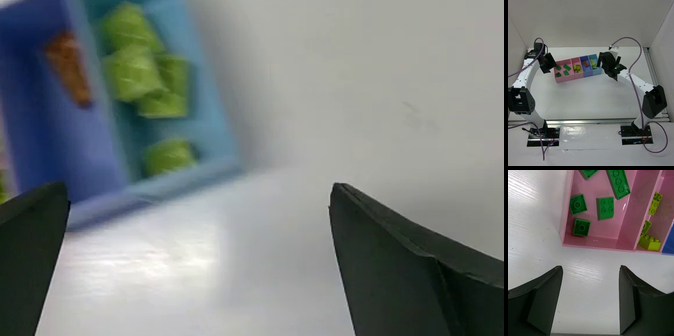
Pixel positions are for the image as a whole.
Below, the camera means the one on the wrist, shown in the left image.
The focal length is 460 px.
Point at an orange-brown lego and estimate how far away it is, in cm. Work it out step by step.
Location: (70, 68)
Opposite edges: (55, 37), (90, 105)
Apparent size = sqrt((90 - 55)**2 + (105 - 37)**2) = 76 px
True size ~ 6.3 cm
Depth = focal length * true size / apparent size = 460 * 6.3 / 76 = 38.1 cm
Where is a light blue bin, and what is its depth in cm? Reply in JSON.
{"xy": [202, 69], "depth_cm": 37.2}
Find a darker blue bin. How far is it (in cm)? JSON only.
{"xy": [24, 82], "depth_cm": 35.2}
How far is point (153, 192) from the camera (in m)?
0.301
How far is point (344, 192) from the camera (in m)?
0.134
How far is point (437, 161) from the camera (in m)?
0.331
